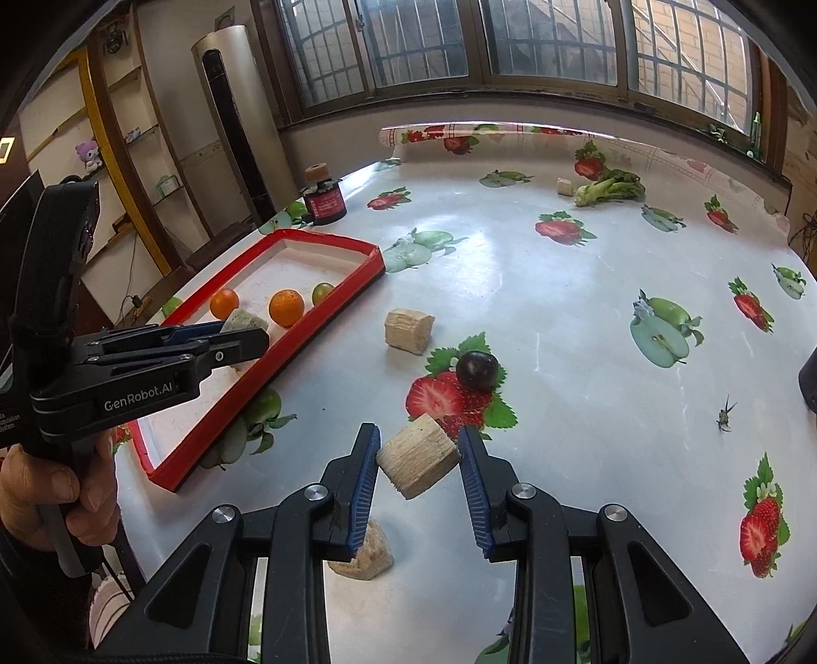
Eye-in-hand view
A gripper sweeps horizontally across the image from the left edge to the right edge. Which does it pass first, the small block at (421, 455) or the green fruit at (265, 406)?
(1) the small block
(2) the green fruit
(2)
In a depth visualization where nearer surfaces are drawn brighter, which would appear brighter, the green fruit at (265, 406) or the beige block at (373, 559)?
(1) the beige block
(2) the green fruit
(1)
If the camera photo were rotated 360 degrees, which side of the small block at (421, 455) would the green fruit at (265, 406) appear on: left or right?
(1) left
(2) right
(1)
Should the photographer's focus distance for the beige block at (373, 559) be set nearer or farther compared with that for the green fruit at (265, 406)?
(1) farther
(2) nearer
(2)
